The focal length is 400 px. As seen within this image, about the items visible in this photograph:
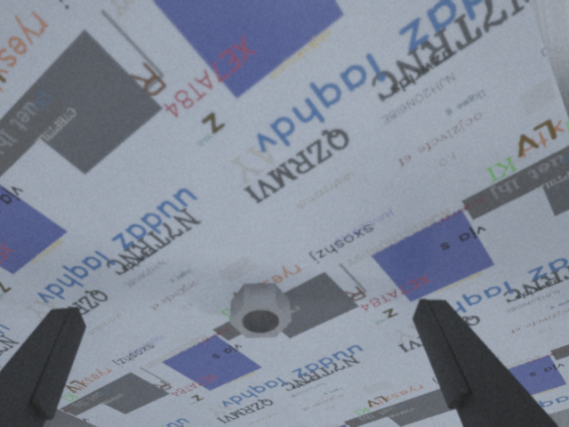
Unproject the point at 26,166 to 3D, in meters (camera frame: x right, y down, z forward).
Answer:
(-0.050, -0.009, 0.074)

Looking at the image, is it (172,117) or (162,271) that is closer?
(172,117)

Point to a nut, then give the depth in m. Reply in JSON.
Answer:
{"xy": [260, 318], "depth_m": 0.103}

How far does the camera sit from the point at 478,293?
106mm

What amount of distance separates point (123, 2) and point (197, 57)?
13 mm

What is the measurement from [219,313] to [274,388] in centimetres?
4.1

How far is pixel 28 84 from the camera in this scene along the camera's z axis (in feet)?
0.212

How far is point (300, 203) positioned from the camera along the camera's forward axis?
84mm

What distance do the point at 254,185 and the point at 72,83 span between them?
0.121ft

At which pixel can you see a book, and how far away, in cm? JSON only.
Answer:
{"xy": [234, 189], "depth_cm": 8.1}

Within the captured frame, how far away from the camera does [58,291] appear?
0.313 feet

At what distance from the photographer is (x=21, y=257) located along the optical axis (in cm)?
8.8

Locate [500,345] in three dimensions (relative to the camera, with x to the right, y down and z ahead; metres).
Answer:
(0.061, 0.038, 0.121)

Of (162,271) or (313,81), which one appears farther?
(162,271)

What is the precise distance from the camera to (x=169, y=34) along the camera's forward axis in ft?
0.203

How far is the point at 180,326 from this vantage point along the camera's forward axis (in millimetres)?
107

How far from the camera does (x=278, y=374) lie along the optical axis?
0.407ft

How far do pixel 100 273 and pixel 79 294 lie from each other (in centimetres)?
1.0
